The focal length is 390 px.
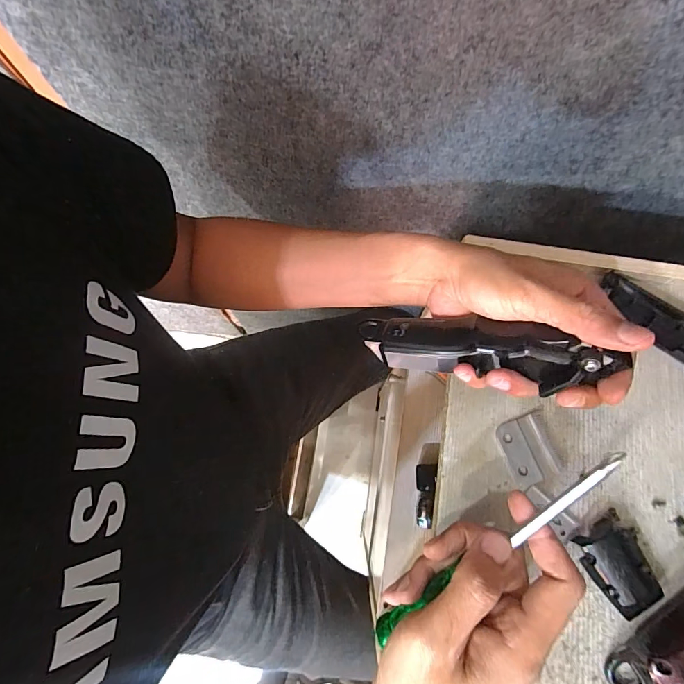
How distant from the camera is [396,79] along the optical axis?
30.8 centimetres

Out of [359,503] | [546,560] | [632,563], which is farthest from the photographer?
[359,503]

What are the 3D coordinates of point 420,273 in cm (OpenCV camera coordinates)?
(5.8, -5.0, 29.1)

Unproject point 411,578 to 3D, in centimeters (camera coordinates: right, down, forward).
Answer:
(4.3, 14.7, 24.5)

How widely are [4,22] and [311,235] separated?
289 mm

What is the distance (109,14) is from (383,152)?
238 mm

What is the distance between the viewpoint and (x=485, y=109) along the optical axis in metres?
0.317

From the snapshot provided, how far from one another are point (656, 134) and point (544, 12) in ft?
0.501

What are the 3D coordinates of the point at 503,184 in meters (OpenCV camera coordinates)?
(0.162, -0.158, 0.395)

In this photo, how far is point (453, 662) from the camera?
0.191 meters

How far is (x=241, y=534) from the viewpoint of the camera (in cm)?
42.9

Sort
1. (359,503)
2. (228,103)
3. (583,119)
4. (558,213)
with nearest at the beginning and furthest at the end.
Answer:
(583,119) → (228,103) → (558,213) → (359,503)

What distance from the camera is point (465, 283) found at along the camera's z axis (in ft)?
0.844

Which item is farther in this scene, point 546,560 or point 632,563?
point 632,563

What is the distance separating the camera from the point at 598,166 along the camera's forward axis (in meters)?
0.358

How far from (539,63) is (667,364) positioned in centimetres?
23.9

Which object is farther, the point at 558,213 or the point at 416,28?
the point at 558,213

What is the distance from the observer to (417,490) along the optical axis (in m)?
0.522

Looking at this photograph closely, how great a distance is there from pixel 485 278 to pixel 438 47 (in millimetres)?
172

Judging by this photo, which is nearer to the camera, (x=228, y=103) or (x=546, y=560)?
(x=546, y=560)

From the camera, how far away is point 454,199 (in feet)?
1.404

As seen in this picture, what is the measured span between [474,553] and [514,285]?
0.153 metres

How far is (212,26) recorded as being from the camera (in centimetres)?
28.6
